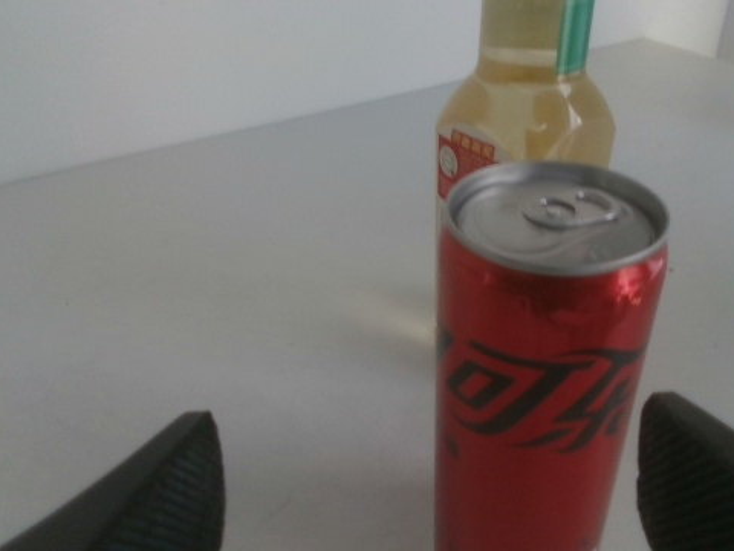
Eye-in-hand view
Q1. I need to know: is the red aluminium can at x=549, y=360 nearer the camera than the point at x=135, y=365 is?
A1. yes

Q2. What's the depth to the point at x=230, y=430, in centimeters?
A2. 31.6

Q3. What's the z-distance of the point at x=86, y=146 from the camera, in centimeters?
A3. 54.3

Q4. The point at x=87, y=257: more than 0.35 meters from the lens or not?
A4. yes

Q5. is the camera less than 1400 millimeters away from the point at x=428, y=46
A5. yes

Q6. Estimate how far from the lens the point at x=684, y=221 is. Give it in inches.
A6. 18.0

